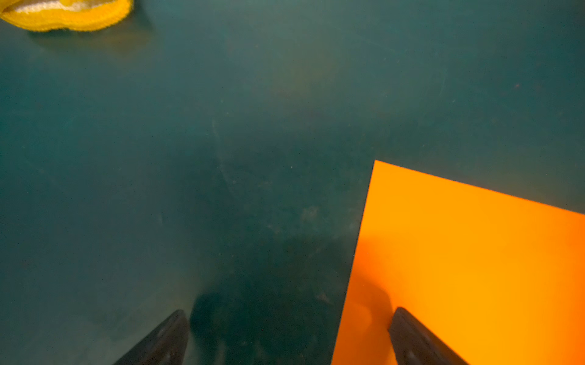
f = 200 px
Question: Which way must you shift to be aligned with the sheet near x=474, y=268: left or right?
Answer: Going by the photo, right.

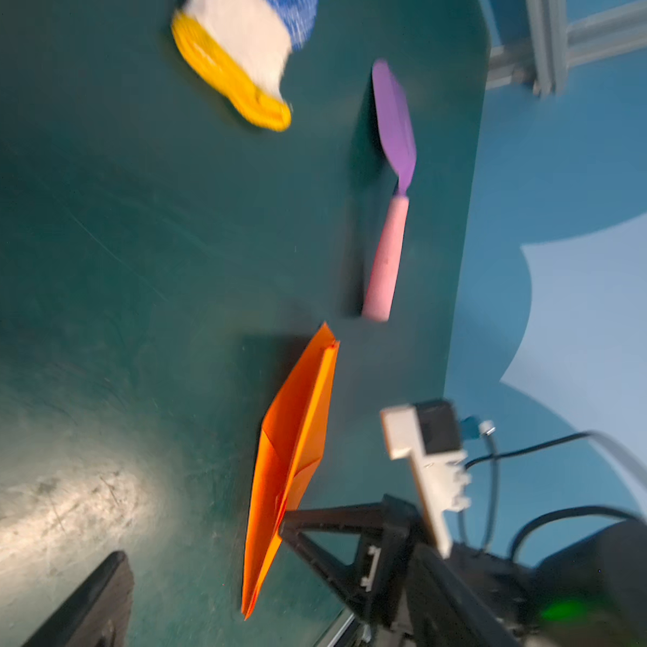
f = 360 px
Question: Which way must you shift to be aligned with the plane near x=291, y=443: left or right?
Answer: Going by the photo, right.

